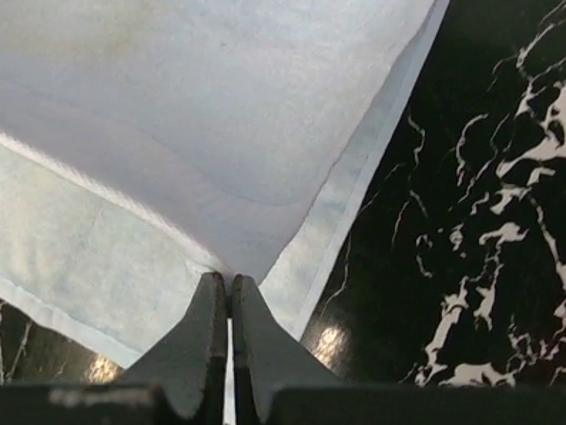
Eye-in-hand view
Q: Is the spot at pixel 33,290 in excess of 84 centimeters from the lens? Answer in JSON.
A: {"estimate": false}
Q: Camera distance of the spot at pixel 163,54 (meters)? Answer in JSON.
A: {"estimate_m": 0.304}
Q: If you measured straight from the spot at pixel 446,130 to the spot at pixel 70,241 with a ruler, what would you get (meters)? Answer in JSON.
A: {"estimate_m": 0.230}
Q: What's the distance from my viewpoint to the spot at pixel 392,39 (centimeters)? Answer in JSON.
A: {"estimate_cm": 31.5}
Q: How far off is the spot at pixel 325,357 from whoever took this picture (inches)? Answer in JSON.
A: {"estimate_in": 12.5}
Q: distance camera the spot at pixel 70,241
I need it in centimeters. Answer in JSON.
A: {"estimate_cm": 33.5}
